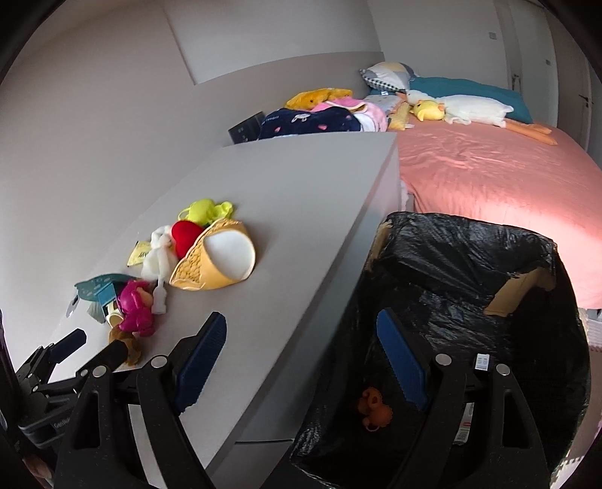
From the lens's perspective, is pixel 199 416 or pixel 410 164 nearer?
pixel 199 416

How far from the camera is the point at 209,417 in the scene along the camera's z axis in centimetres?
12.8

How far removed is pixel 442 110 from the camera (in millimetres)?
1006

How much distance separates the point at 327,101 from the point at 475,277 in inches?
29.01

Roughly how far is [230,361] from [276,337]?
4.2 cm

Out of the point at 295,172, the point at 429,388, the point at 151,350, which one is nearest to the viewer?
the point at 429,388

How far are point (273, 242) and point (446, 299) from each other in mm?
361

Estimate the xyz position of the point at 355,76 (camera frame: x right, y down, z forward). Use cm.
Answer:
(37.8, -125.6, 125.3)

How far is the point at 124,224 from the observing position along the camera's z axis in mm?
422

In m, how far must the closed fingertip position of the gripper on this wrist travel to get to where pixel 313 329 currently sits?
0.066

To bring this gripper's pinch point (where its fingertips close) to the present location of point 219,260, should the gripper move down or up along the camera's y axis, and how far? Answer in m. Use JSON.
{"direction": "up", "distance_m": 0.030}

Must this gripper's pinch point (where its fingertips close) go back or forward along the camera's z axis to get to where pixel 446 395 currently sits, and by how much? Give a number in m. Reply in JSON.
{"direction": "back", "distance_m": 0.078}

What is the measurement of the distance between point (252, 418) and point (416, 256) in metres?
0.332

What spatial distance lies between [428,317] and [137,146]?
73.6 cm

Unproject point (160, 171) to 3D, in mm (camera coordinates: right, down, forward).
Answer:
(-354, -206, 474)

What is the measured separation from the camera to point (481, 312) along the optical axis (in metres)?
0.361

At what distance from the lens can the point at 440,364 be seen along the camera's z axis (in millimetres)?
66

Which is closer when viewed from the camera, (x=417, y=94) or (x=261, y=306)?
(x=261, y=306)

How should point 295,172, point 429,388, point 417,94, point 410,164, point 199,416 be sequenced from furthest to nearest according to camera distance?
point 417,94
point 410,164
point 295,172
point 199,416
point 429,388

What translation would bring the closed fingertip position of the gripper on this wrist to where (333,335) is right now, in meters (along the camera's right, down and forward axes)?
(0.033, 0.052, 0.106)

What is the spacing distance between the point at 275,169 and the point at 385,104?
4.042 ft

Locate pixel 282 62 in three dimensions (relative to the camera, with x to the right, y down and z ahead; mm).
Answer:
(-79, -777, 700)

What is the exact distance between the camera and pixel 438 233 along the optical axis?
31.3 centimetres

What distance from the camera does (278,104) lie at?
75.3cm

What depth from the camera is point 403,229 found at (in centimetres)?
34.0

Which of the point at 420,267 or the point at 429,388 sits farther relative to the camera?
the point at 420,267

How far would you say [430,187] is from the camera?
685mm
